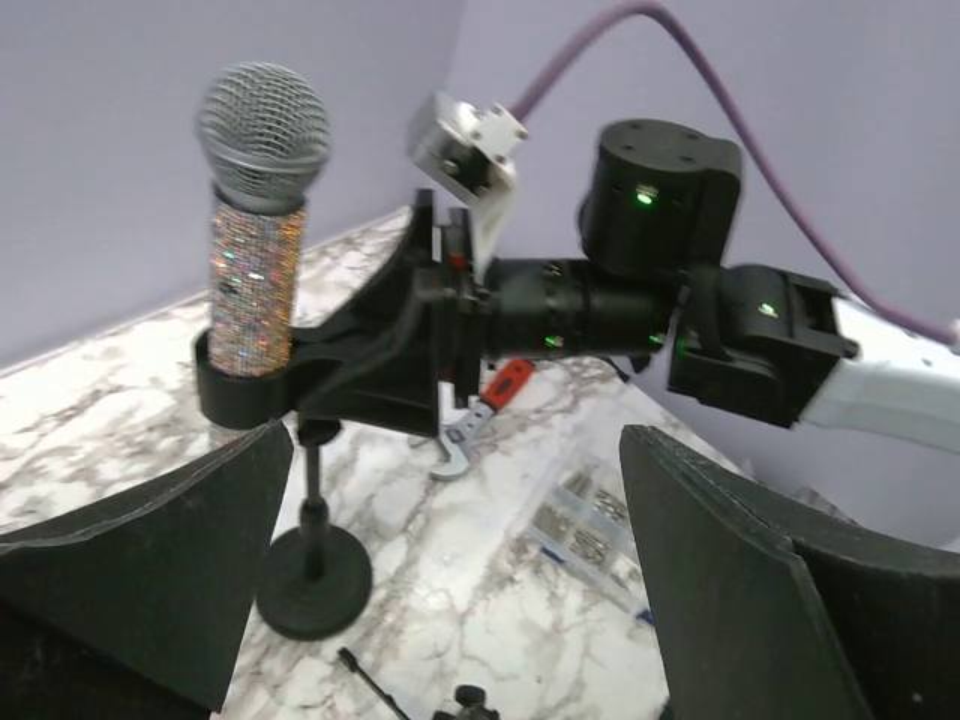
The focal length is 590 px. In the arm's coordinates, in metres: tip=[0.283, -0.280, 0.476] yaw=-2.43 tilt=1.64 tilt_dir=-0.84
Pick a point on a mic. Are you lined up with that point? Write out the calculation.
Mic: at (261, 119)
Spot straight below the gripper: below the image
Error right in the image ≈ -0.083 m
Error up in the image ≈ 0.131 m
Image right, in the arm's axes = (cos(yaw), sin(yaw)) = (cos(-2.43), sin(-2.43)) = (-0.757, -0.653)
Image up, in the arm's axes = (-sin(yaw), cos(yaw)) = (0.653, -0.757)
Move = error right * image right + error up * image up = -0.083 * (-0.757, -0.653) + 0.131 * (0.653, -0.757) = (0.148, -0.045) m
Goal = tip + move = (0.283, -0.280) + (0.148, -0.045) = (0.431, -0.325) m
Distance to move = sqrt(0.148^2 + (-0.045)^2) = 0.155 m
Lined up (within 0.02 m)? 0.155 >= 0.02, so no
